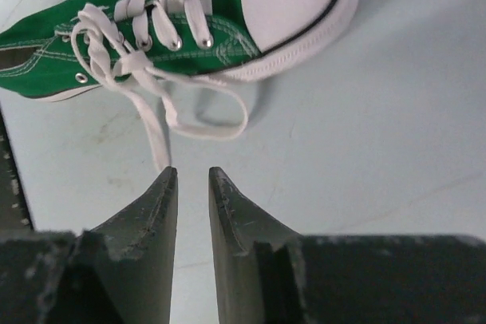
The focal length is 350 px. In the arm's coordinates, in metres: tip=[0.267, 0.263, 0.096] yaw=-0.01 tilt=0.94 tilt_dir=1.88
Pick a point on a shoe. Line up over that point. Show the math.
Shoe: pixel (223, 10)
Spot straight below the gripper: (245, 157)
Error right in the picture ~ 0.001 m
Error up in the picture ~ 0.084 m
Picture right, in the arm's axes = (cos(yaw), sin(yaw)) = (cos(-0.01), sin(-0.01)) = (1.000, -0.010)
Picture up, in the arm's axes = (-sin(yaw), cos(yaw)) = (0.010, 1.000)
Move = error right * picture right + error up * picture up = 0.001 * (1.000, -0.010) + 0.084 * (0.010, 1.000) = (0.002, 0.084) m
Goal = tip + move = (0.267, 0.263) + (0.002, 0.084) = (0.269, 0.347) m
Length of the move = sqrt(0.002**2 + 0.084**2) = 0.084 m
Already lined up (within 0.02 m)? 0.084 >= 0.02, so no
